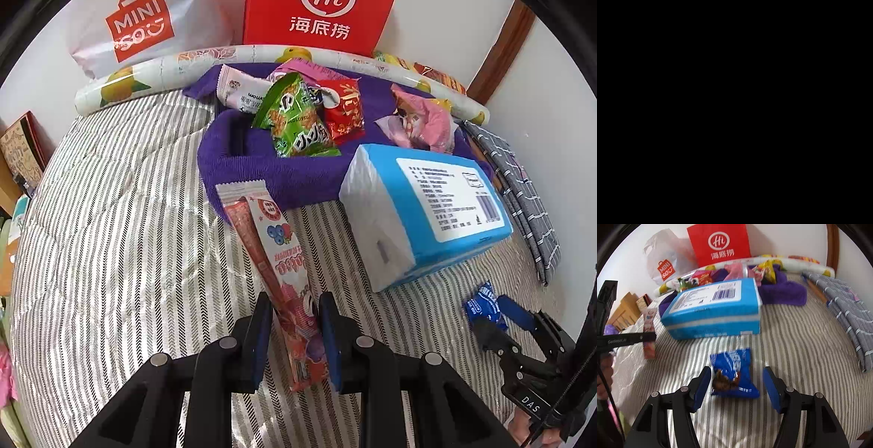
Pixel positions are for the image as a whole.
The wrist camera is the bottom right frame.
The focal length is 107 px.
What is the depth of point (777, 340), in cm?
14.6
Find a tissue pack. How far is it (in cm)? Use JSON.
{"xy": [714, 308], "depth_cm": 12.5}
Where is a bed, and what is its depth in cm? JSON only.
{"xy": [795, 353], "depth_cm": 12.8}
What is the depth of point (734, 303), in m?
0.12
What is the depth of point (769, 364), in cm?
12.6
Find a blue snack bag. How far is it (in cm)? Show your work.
Location: (735, 374)
Edge pixels: (712, 379), (750, 373)
Size in pixels = sqrt((750 - 712)**2 + (379 - 373)**2) = 38 px
Real size ~ 4.1 cm
Distance = focal length * real size / size in pixels = 107 * 4.1 / 38 = 11.5 cm
